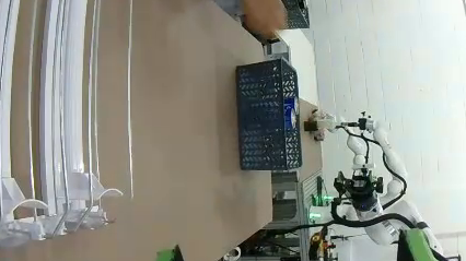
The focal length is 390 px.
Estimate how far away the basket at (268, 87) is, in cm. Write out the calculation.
Real span ≈ 27.2 cm
Edge pixels: (265, 61), (271, 170)
Span in pixels = sqrt((271 - 265)^2 + (170 - 61)^2) = 109 px
Distance from the camera = focal length * real span / span in pixels = 390 * 27.2 / 109 = 97.3 cm
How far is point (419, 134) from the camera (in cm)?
436.0
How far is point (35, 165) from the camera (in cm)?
35.6
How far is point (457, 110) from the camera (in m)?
4.213
